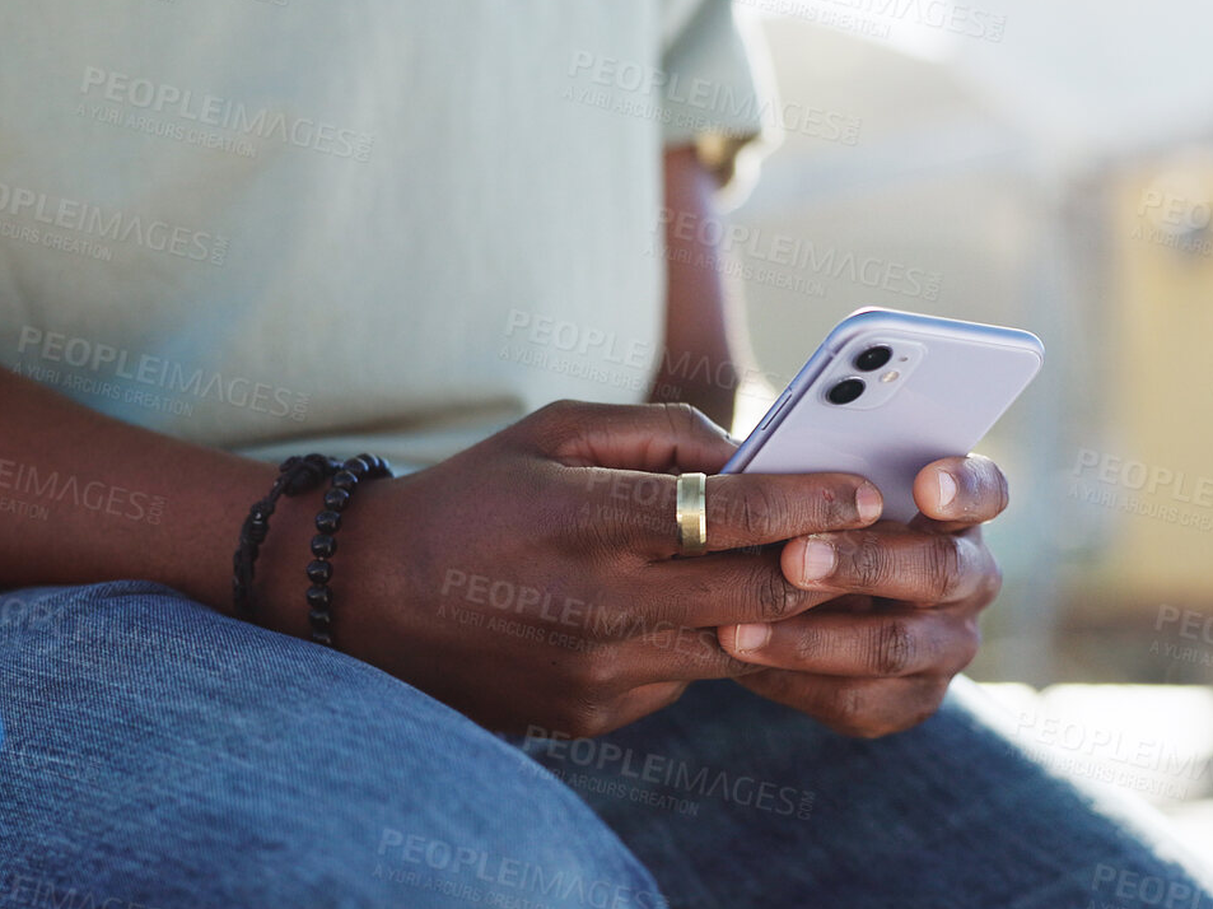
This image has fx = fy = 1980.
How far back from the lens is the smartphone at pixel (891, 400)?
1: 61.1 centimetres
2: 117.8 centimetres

1

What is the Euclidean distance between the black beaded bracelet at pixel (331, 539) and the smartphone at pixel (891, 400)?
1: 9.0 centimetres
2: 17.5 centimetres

2

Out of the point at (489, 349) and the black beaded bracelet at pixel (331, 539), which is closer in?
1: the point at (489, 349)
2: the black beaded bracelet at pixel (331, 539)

2

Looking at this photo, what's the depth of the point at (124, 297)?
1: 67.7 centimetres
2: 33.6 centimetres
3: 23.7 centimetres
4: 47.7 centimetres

1

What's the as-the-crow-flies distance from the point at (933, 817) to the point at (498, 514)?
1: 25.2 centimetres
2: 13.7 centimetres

1

